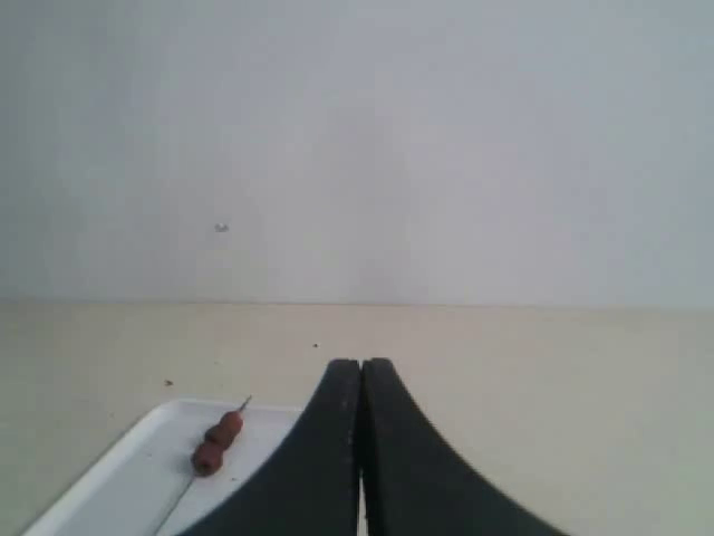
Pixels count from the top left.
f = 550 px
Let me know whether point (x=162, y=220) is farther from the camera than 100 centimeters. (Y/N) N
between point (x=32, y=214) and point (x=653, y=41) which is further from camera point (x=32, y=214)
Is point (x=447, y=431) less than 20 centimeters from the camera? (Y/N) N
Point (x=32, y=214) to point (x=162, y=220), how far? around 23.8 centimeters
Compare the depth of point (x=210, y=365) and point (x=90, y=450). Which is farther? point (x=210, y=365)
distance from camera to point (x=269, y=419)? around 54.9 centimeters
